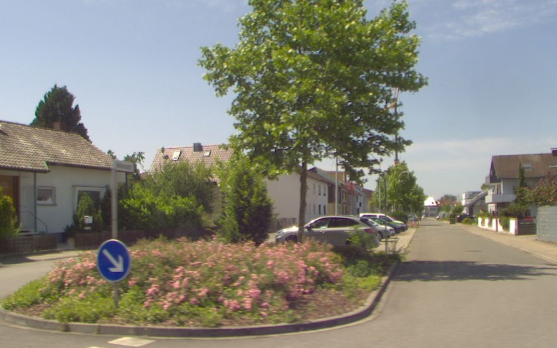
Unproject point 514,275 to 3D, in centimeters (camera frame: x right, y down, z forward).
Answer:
(657, 275, 1598)

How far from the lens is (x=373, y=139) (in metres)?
18.8

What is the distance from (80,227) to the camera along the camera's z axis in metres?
27.8

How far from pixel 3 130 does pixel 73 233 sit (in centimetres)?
690

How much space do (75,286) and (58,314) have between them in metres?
1.52

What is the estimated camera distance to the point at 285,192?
70347 millimetres

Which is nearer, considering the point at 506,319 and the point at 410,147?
the point at 506,319

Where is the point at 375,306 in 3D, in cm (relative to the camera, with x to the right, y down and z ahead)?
(170, 227, 994)

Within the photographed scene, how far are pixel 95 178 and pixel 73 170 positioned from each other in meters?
1.85

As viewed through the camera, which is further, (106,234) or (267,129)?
(106,234)

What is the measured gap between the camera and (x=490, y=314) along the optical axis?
948 cm

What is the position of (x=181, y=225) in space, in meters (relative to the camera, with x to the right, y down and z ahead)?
(-6.37, 3.23, 36.02)

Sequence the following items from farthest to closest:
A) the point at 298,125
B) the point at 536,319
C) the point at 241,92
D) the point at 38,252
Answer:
1. the point at 38,252
2. the point at 241,92
3. the point at 298,125
4. the point at 536,319

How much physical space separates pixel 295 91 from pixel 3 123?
21638mm

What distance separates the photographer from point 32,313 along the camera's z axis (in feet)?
27.8

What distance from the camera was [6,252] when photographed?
2186cm

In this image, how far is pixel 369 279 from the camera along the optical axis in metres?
13.1

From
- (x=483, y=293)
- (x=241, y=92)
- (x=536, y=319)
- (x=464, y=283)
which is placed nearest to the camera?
(x=536, y=319)

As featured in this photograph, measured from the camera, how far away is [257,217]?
14.3 meters

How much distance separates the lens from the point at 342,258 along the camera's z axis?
53.1 feet

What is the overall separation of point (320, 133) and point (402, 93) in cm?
301

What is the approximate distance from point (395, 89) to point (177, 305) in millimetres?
11464
